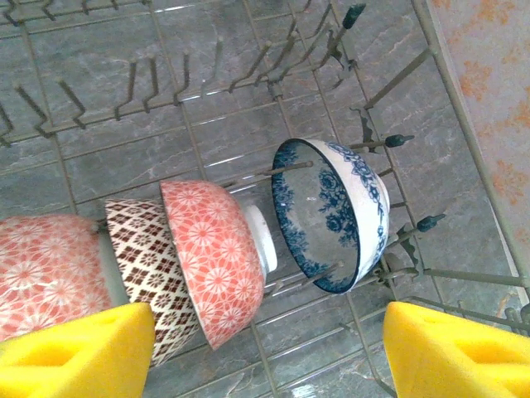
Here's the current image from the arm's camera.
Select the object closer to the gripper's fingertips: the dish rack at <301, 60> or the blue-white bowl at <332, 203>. blue-white bowl
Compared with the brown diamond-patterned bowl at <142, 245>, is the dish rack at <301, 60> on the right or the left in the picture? right
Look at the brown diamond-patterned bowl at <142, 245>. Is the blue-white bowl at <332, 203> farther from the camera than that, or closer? farther
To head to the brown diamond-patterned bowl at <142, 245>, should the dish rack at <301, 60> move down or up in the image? down
